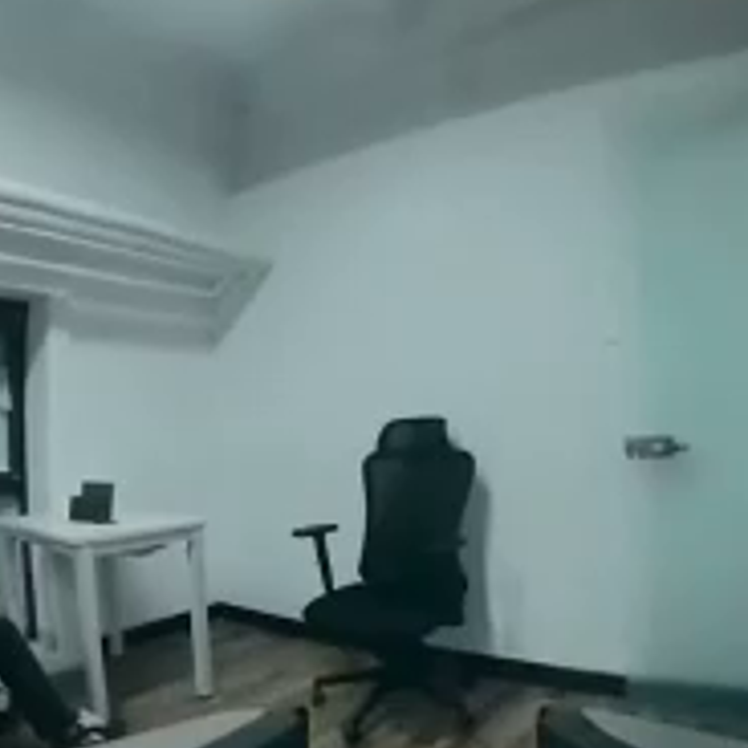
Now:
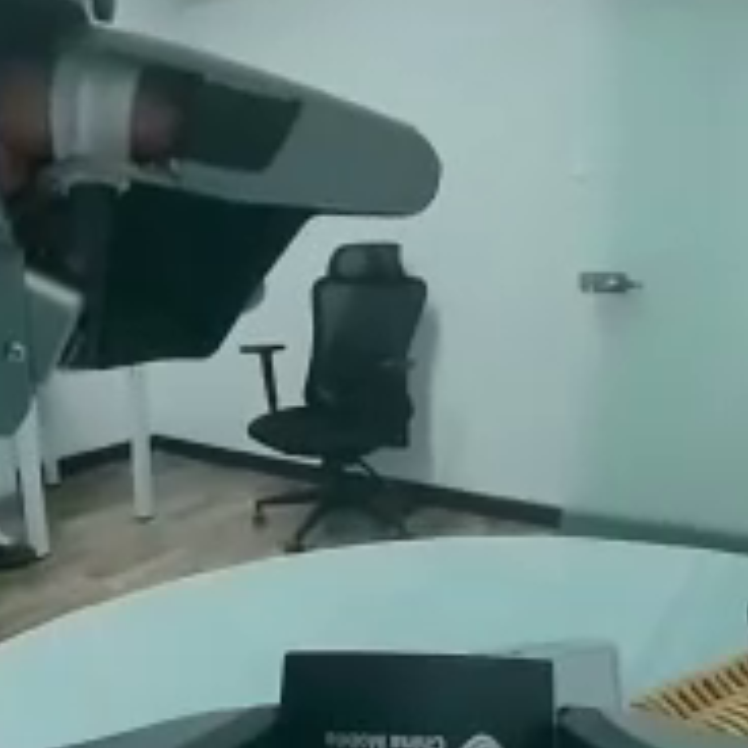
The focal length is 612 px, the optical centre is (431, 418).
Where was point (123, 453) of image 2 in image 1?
[183, 627]
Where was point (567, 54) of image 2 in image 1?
[591, 221]
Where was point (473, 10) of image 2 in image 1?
[497, 185]
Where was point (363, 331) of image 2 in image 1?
[414, 507]
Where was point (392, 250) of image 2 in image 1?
[438, 423]
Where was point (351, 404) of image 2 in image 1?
[404, 582]
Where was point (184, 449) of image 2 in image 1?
[247, 618]
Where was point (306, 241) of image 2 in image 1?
[356, 417]
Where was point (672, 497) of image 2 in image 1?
[739, 660]
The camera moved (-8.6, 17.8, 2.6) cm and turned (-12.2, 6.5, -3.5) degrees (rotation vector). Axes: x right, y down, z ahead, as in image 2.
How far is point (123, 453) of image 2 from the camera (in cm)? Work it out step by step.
Same point in image 1: (183, 627)
Lens distortion: too large to triangulate
Estimated depth ≈ 328.8 cm
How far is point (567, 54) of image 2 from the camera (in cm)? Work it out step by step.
Same point in image 1: (591, 221)
Lens distortion: too large to triangulate
Estimated depth ≈ 214.9 cm
